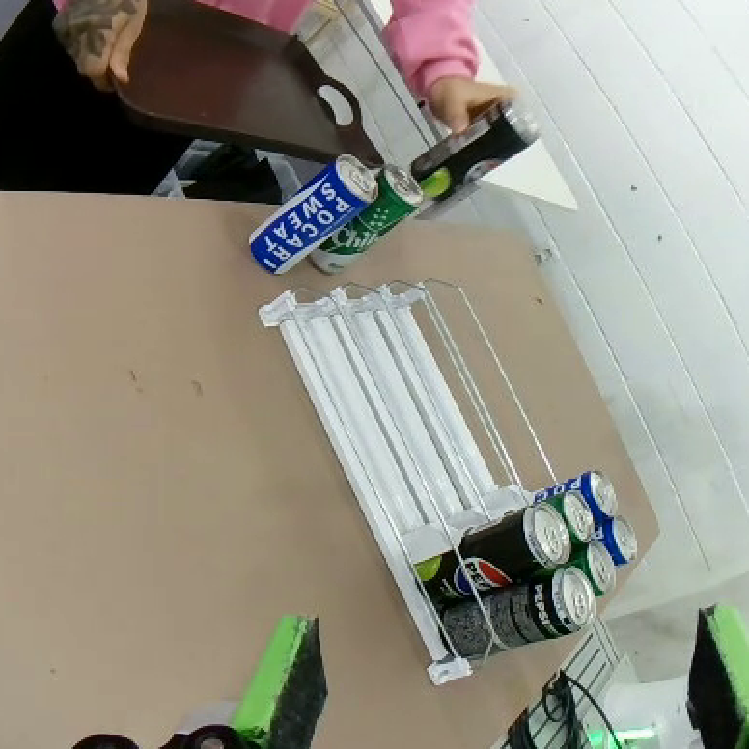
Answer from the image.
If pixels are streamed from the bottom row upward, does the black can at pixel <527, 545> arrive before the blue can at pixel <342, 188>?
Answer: yes
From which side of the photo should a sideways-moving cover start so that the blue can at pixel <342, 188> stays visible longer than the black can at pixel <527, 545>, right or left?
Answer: right
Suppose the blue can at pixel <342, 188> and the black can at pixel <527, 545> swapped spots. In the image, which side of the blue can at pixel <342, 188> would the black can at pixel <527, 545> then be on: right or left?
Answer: left
